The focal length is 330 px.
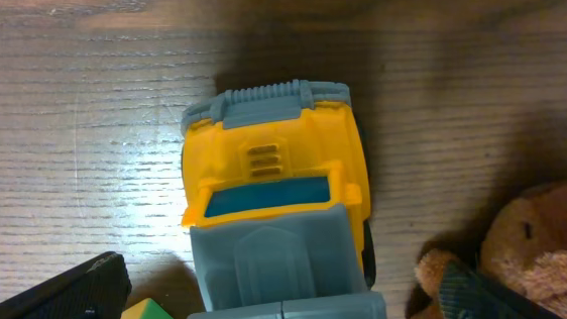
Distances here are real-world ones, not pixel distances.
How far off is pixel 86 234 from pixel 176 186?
2.11 inches

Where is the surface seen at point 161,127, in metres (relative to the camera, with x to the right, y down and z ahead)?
(-0.050, -0.013, 0.133)

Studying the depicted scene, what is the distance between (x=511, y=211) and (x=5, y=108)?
0.208 m

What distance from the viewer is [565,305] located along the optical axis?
0.335 feet

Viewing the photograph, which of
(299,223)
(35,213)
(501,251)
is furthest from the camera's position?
(35,213)

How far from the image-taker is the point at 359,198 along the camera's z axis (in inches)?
3.17

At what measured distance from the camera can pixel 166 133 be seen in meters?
0.134

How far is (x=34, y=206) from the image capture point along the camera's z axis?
0.148 m

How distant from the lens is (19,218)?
15.0 cm

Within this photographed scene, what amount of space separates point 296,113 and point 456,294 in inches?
2.54

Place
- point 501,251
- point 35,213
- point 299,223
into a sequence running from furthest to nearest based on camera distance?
point 35,213, point 501,251, point 299,223

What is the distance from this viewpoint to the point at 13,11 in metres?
0.117

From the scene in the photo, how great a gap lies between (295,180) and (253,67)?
0.190ft

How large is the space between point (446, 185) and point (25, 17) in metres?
0.179

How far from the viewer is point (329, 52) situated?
4.83 inches

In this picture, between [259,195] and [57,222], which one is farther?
[57,222]

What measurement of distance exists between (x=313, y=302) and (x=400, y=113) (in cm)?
8.7

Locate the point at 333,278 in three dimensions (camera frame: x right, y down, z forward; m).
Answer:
(0.012, 0.027, 0.076)

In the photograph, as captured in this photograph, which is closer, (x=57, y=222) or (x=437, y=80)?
(x=437, y=80)

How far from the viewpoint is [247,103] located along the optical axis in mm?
100

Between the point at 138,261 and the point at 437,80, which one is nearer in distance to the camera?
the point at 437,80

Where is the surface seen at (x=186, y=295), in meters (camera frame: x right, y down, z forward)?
(-0.051, 0.071, 0.168)

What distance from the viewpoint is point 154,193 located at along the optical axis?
145 millimetres
